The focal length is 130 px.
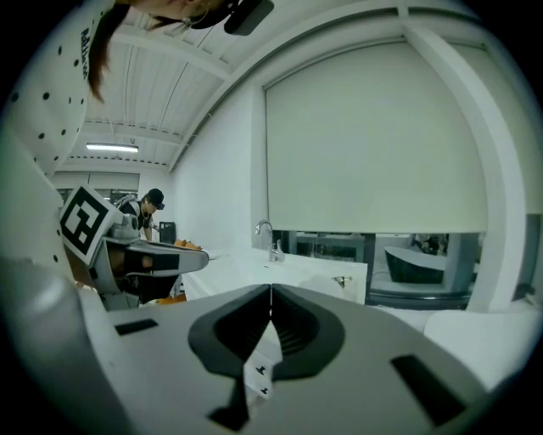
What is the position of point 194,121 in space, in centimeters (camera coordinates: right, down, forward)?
(-126.7, -157.2, 157.4)

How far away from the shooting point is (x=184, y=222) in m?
2.159

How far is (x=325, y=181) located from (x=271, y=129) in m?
0.739

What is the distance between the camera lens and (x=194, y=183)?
5.844 feet

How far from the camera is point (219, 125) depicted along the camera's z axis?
1.349 meters

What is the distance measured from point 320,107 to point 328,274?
1114mm

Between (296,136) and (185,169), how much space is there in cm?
236.5

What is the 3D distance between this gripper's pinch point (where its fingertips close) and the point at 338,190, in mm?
776

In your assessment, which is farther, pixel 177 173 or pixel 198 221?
pixel 177 173

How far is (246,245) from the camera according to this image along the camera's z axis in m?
1.007

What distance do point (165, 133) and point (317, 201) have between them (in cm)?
308.9

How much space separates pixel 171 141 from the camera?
1959mm

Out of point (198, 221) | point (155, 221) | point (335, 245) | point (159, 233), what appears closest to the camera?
point (335, 245)

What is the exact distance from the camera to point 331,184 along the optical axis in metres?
0.756

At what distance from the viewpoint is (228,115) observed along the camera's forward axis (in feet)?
3.995

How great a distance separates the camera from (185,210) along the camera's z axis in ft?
6.922

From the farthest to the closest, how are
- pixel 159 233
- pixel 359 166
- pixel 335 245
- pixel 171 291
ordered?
pixel 159 233 > pixel 335 245 > pixel 171 291 > pixel 359 166

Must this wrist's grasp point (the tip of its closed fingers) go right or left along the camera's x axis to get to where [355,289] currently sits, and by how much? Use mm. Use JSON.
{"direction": "right", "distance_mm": 295}

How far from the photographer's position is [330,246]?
50.93 inches

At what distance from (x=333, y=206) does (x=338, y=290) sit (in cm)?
55.2

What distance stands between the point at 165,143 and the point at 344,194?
10.551 ft

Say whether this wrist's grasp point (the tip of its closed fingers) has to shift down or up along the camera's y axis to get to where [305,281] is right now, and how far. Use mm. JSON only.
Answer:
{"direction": "down", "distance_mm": 156}

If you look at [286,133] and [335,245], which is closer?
[286,133]

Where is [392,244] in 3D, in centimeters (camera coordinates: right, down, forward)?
(123.9, 26.4, 104.2)

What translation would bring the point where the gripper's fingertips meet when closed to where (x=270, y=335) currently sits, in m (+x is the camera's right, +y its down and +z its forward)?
(0.000, 0.197, 0.114)

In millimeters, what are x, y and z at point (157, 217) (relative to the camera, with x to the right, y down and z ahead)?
(-3201, -50, 2827)

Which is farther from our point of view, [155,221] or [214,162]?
[155,221]
